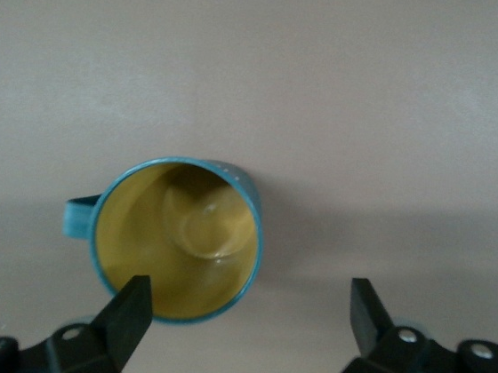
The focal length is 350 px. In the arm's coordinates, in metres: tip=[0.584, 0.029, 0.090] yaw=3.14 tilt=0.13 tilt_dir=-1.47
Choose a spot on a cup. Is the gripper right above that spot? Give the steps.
Cup: pixel (177, 221)
Where the gripper would land: (255, 280)
Offset right in the picture ≈ -0.065 m
Offset up in the picture ≈ 0.016 m
Picture right, in the arm's axes = (cos(yaw), sin(yaw)) = (cos(3.14), sin(3.14)) = (-1.000, 0.002)
Picture up, in the arm's axes = (-sin(yaw), cos(yaw)) = (-0.002, -1.000)
Move = offset right × picture right + offset up × picture up = -0.065 × (-1.000, 0.002) + 0.016 × (-0.002, -1.000) = (0.065, -0.016) m
New position = tip + move = (0.584, 0.029) + (0.065, -0.016) = (0.649, 0.013) m
Length of the move = √(0.065² + (-0.016)²) = 0.067 m
Lined up (within 0.02 m)? 0.067 ≥ 0.02, so no
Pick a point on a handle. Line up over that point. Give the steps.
Handle: pixel (77, 208)
Where the gripper would land: (255, 280)
Offset right in the picture ≈ -0.096 m
Offset up in the picture ≈ 0.036 m
Picture right, in the arm's axes = (cos(yaw), sin(yaw)) = (cos(3.14), sin(3.14)) = (-1.000, 0.002)
Picture up, in the arm's axes = (-sin(yaw), cos(yaw)) = (-0.002, -1.000)
Move = offset right × picture right + offset up × picture up = -0.096 × (-1.000, 0.002) + 0.036 × (-0.002, -1.000) = (0.096, -0.036) m
New position = tip + move = (0.584, 0.029) + (0.096, -0.036) = (0.680, -0.007) m
Length of the move = √(0.096² + (-0.036)²) = 0.103 m
Lined up already (within 0.02 m)? 0.103 ≥ 0.02, so no
